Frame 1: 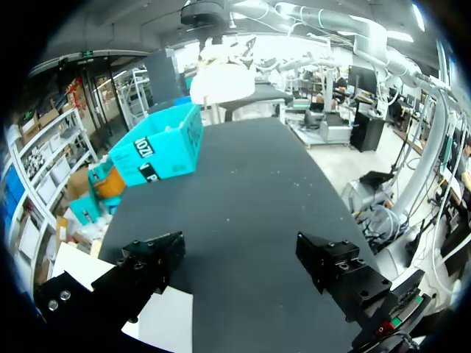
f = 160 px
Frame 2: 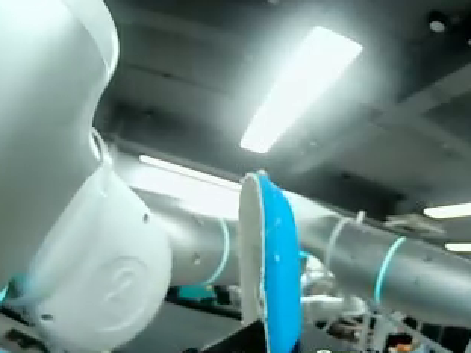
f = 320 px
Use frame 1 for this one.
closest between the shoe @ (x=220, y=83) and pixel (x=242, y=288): the shoe @ (x=220, y=83)
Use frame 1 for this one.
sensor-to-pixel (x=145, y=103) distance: 321cm
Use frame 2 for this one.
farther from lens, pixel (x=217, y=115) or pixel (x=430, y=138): pixel (x=217, y=115)
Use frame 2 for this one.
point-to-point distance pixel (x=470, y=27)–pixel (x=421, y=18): 34cm
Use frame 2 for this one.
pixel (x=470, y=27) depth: 152cm
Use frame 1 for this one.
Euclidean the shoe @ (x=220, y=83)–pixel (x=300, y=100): 337cm
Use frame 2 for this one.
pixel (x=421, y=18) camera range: 171cm
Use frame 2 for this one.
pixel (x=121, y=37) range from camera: 299cm
